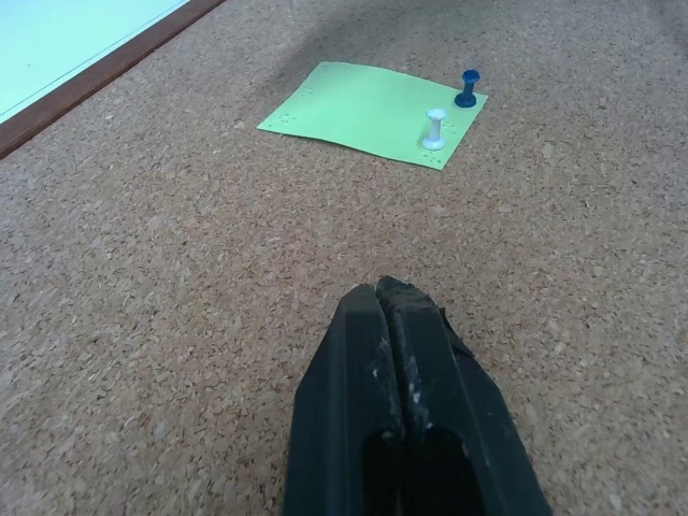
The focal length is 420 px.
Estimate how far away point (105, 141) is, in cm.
16.0
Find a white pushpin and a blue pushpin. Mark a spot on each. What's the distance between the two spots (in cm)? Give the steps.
White pushpin: at (434, 127), depth ≈ 14.1 cm
Blue pushpin: at (468, 87), depth ≈ 15.7 cm
Offset across the image ≈ 2.6 cm
Depth offset = 15.7 - 14.1 = 1.6 cm
Straight-line distance = √(offset across the image² + depth offset²) = √(2.6² + 1.6²) = 3.1 cm
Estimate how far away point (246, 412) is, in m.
0.093
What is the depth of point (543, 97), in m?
0.159
